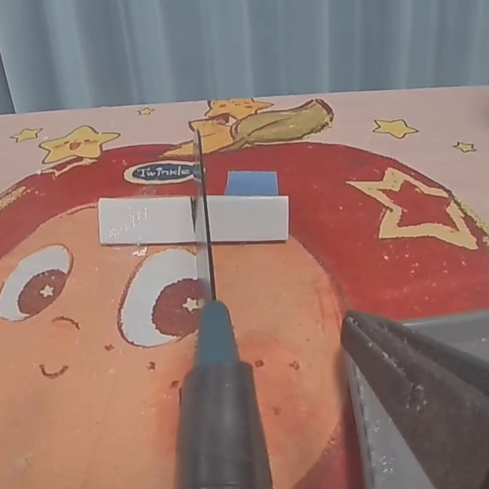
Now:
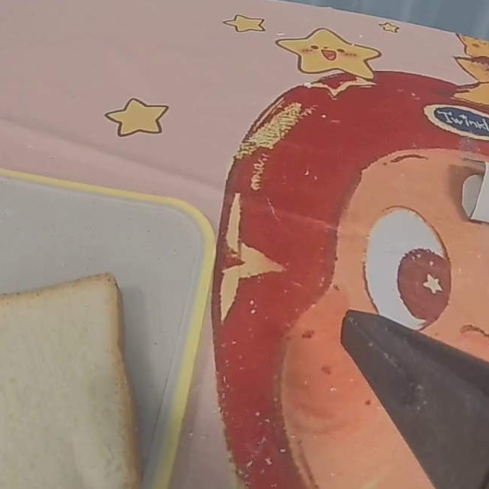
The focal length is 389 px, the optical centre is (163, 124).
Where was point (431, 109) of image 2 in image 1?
[131, 170]
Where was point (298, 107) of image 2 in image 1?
[23, 189]
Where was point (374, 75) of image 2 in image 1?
[101, 154]
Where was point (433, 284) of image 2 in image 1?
[47, 291]
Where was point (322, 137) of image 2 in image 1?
[26, 206]
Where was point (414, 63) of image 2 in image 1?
[146, 135]
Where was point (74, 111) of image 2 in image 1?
out of view
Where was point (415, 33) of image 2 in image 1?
[166, 109]
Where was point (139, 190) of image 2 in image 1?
out of view
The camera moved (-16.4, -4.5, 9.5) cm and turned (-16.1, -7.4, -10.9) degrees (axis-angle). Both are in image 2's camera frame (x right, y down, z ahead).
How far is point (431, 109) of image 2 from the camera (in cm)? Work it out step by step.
Same point in image 1: (131, 170)
Lens distortion: too large to triangulate
Depth by eye ≈ 23.2 cm
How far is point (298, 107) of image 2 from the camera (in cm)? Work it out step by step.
Same point in image 1: (23, 189)
Lens distortion: too large to triangulate
Depth by eye ≈ 23.8 cm
